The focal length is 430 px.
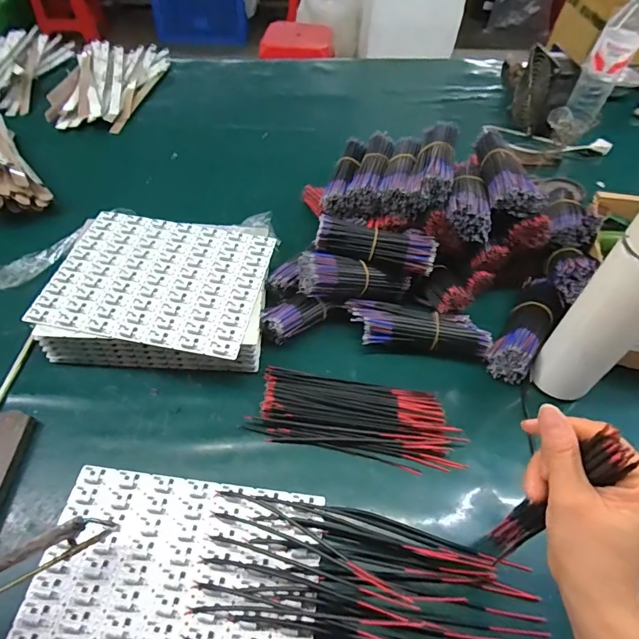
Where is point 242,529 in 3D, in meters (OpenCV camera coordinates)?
(-0.072, 0.196, 0.385)

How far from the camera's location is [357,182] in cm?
56.7

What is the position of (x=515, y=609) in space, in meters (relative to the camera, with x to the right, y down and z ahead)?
(0.166, 0.247, 0.360)

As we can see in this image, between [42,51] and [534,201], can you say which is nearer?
[534,201]

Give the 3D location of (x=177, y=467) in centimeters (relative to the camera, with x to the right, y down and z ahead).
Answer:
(-14.4, 14.9, 41.7)

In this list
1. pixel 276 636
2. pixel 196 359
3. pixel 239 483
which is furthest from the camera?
pixel 196 359

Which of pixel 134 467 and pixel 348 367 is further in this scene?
pixel 348 367

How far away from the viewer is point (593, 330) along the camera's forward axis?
433 mm

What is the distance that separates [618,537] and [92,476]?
425mm

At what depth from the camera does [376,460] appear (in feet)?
1.456

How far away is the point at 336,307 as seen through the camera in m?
0.545

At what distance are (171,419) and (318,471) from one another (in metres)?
0.169

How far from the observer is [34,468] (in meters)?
0.406

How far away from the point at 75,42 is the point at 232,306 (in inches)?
34.61

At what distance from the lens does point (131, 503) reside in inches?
15.40

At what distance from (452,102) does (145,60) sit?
0.644m

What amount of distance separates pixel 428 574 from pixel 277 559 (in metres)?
0.135

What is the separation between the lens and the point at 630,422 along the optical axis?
0.493 metres

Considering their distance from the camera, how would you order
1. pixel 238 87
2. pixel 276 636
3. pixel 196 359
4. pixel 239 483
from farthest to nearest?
pixel 238 87, pixel 196 359, pixel 239 483, pixel 276 636

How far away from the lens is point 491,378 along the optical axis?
0.516 m

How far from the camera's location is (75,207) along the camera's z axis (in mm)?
668

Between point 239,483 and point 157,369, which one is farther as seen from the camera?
point 157,369

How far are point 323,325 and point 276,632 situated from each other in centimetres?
32.4
